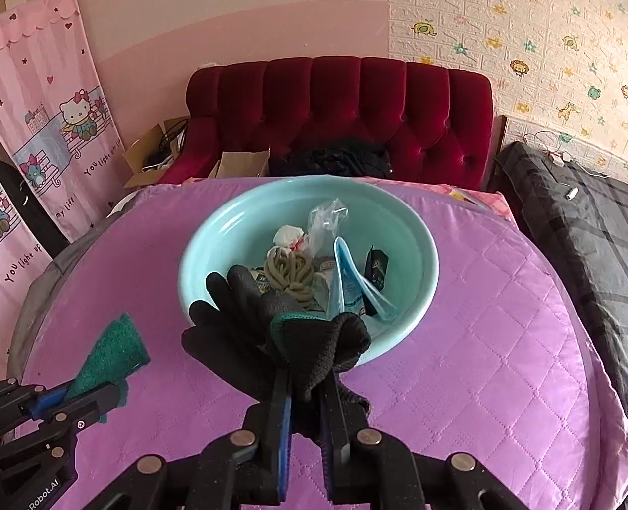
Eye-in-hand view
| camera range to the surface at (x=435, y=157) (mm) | 1111 |
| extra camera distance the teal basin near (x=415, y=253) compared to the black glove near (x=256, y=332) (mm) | 164 |
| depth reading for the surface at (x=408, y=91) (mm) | 1012 |
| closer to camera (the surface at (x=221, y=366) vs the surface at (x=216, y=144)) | surface at (x=221, y=366) |
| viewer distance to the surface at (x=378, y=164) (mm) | 1029 |
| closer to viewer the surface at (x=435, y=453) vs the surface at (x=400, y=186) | surface at (x=435, y=453) |
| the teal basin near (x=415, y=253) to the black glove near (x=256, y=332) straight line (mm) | 220 |
